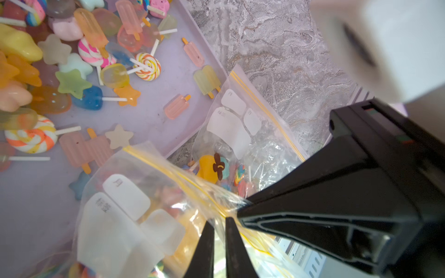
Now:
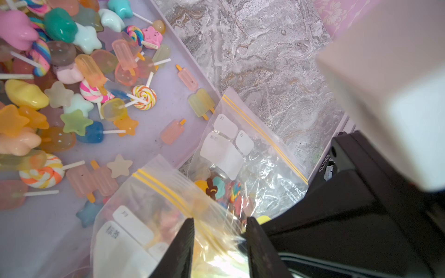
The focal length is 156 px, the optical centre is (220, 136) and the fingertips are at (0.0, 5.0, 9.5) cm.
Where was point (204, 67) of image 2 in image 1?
[210, 44]
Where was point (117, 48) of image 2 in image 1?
[121, 8]
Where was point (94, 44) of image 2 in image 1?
[96, 1]
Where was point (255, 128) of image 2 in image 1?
[262, 109]
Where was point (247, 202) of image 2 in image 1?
[250, 187]
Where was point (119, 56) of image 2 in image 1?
[123, 17]
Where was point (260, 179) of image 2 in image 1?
[265, 163]
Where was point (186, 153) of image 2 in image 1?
[190, 131]
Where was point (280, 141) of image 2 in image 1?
[286, 126]
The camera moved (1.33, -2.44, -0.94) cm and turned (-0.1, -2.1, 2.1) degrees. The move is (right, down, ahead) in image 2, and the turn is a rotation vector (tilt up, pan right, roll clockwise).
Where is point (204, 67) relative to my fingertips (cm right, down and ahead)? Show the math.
Match in image 1: (210, 44)
Lens distortion: small, but non-square pixels can throw off triangulation
Depth by eye ≈ 22.1 cm
Right of the camera ≈ -2.4 cm
Down from the camera ≈ -9.2 cm
Offset = (right, down, depth) - fingertips = (-2.4, -9.2, 22.1) - (0.0, 5.0, 9.5) = (-2.4, -14.2, 12.6) cm
Between the fingers? no
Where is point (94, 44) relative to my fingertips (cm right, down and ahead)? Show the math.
Match in image 1: (96, 1)
Lens distortion: small
Without the rotation = (96, 1) rotated by (0.1, 2.1, -2.1) degrees = (100, 9)
Disparity in y = 9 - 44 = -35 px
Pixels from centre = 9 - 136 = -127 px
Depth = (focal length × move down - pixels from centre × move ahead) / disparity = (156 × (-2.44) - (-127) × (-0.94)) / (-35) = (-380.64 - 119.38) / (-35) = -500.02 / (-35) = 14.3 cm
Right of the camera ≈ -11.6 cm
Down from the camera ≈ -8.0 cm
Offset = (right, down, depth) - fingertips = (-11.6, -8.0, 14.3) - (0.0, 5.0, 9.5) = (-11.6, -13.0, 4.8) cm
Between the fingers? no
